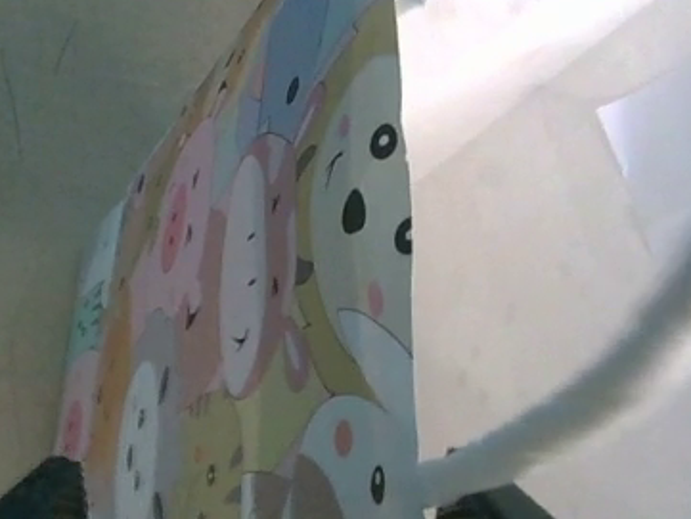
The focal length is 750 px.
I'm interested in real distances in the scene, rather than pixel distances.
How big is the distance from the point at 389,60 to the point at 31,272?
0.858ft

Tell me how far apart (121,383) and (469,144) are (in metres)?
0.154

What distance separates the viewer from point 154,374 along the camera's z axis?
0.701ft

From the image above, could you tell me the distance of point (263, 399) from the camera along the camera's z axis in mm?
146

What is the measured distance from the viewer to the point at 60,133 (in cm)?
37.0

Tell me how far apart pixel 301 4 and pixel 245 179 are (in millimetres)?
44

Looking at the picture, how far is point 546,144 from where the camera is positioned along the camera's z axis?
0.896 ft

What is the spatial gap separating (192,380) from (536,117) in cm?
15.8

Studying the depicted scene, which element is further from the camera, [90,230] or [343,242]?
[90,230]

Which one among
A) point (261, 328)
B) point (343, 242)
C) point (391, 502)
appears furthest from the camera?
point (261, 328)

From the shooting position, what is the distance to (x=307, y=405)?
13.1cm

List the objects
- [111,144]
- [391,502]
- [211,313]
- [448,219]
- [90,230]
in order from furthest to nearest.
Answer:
1. [111,144]
2. [90,230]
3. [448,219]
4. [211,313]
5. [391,502]

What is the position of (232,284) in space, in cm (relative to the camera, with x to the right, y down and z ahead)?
(-2.7, 0.6, 17.4)

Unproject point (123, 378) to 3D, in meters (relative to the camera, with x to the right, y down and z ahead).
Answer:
(-0.074, 0.040, 0.245)

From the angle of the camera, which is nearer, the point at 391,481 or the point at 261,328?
the point at 391,481

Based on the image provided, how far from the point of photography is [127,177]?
15.12 inches

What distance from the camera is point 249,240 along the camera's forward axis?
170 millimetres

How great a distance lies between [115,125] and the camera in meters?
0.391

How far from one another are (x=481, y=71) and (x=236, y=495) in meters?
0.160

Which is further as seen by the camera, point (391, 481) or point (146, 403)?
point (146, 403)

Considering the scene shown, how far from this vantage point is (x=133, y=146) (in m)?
0.393

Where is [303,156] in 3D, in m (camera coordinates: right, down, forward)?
(-0.009, -0.021, 0.153)

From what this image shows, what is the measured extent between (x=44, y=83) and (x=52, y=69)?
0.010 metres
